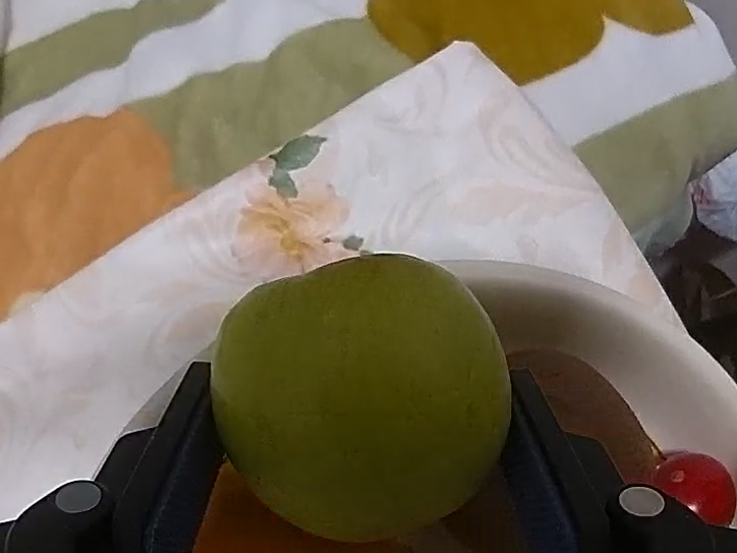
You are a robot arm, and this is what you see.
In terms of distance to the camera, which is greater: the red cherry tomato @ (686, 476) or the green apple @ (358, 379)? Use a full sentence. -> Of the red cherry tomato @ (686, 476) and the green apple @ (358, 379), the more distant from the viewpoint is the red cherry tomato.
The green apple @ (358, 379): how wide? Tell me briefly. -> Edge to edge, the green apple @ (358, 379) spans 4.7 cm.
